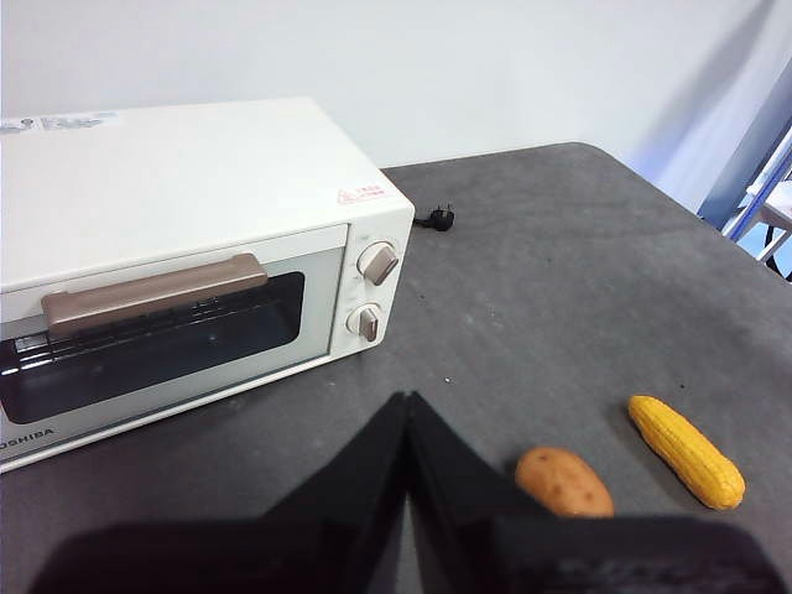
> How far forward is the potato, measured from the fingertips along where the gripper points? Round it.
approx. 29cm
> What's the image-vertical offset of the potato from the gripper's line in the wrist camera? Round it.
down 24cm
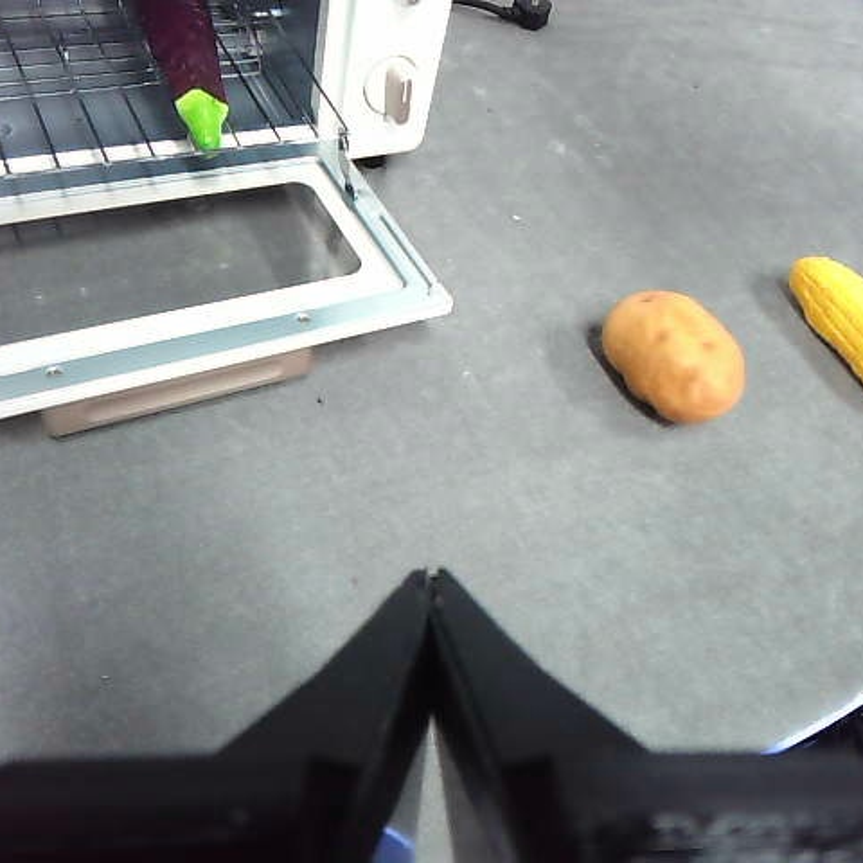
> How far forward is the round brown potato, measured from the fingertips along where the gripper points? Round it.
approx. 34cm
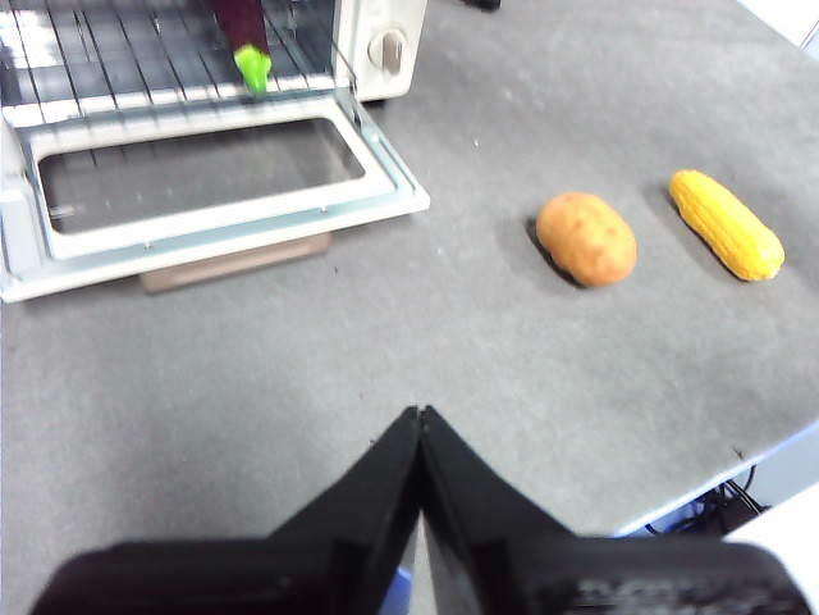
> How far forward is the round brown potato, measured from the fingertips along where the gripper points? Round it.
approx. 34cm
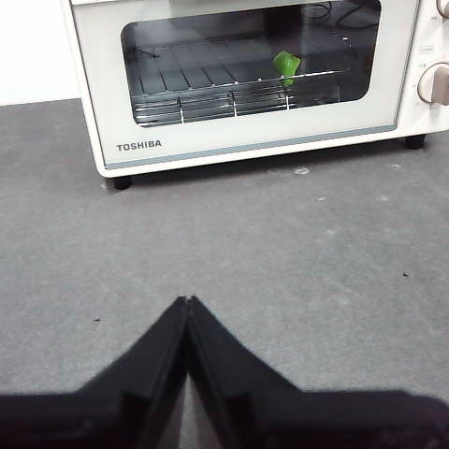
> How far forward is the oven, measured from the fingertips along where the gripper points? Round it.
approx. 31cm
